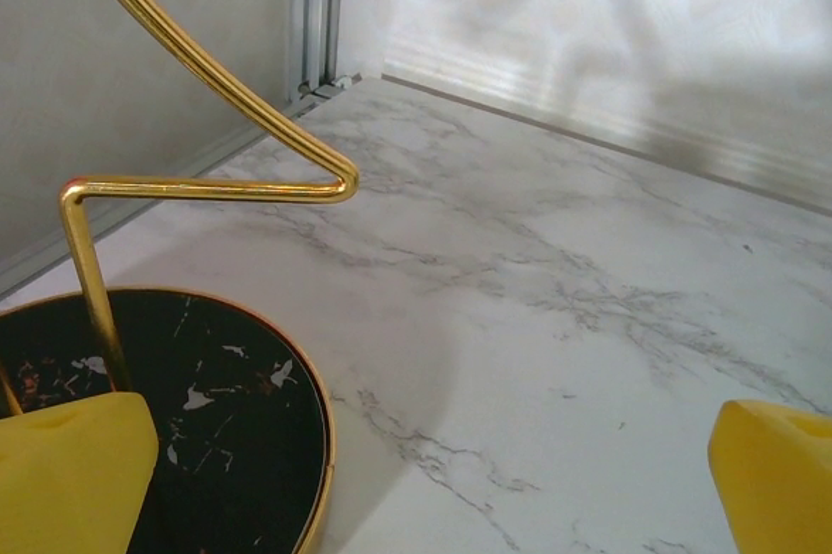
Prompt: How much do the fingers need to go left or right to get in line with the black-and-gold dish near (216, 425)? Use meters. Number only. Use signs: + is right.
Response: -0.073

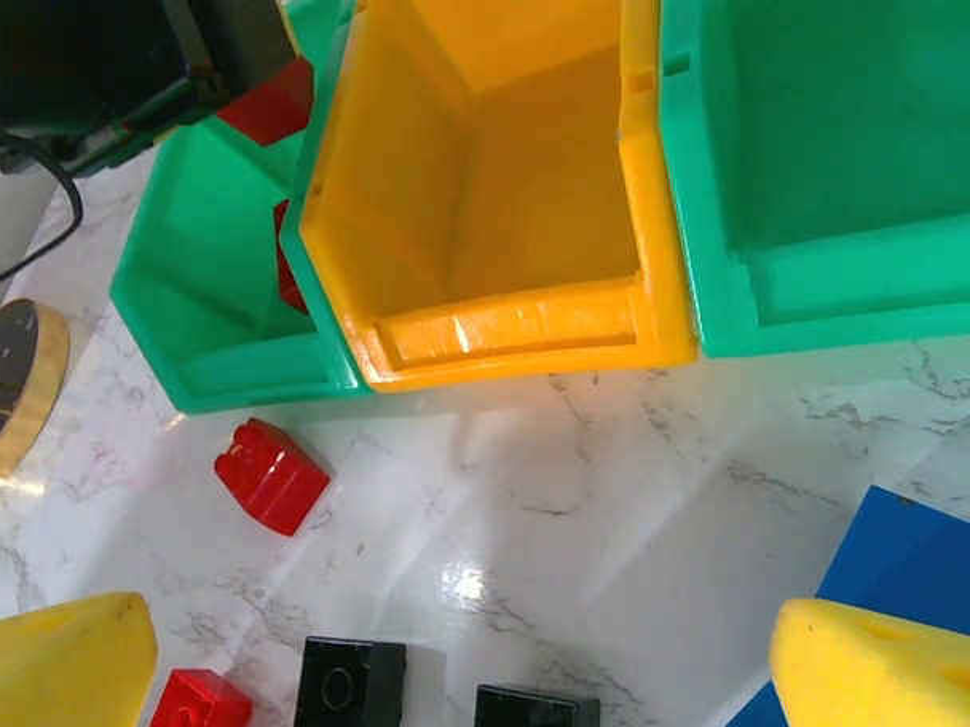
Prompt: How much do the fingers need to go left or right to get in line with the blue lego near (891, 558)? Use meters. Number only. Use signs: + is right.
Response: +0.094

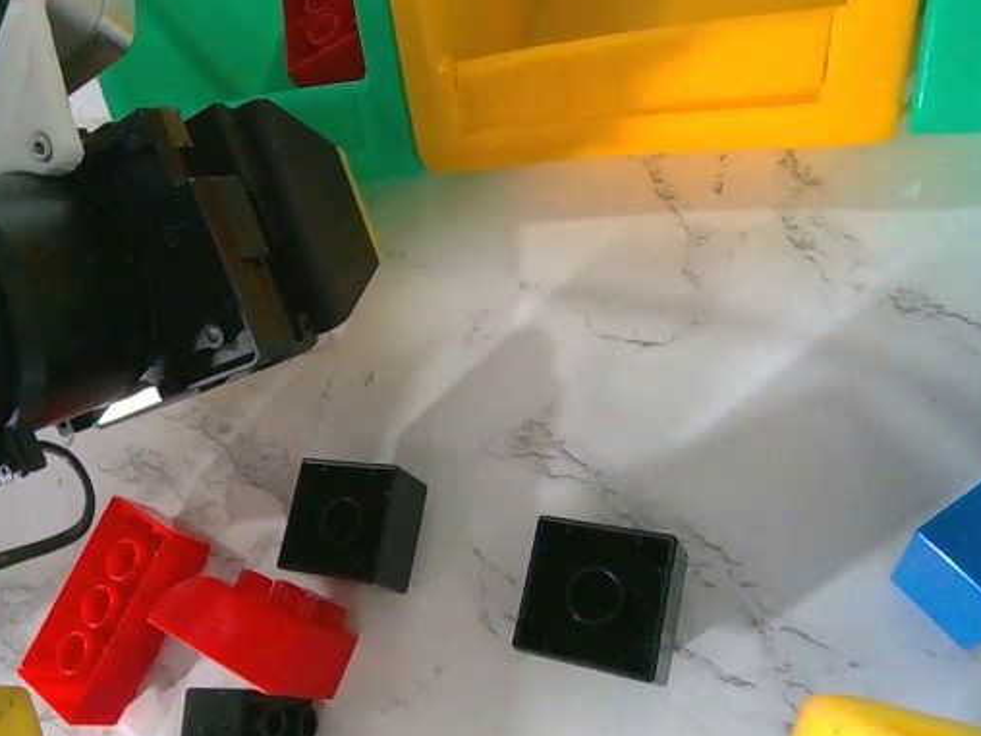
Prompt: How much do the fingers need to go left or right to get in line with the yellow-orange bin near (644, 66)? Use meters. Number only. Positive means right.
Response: +0.055

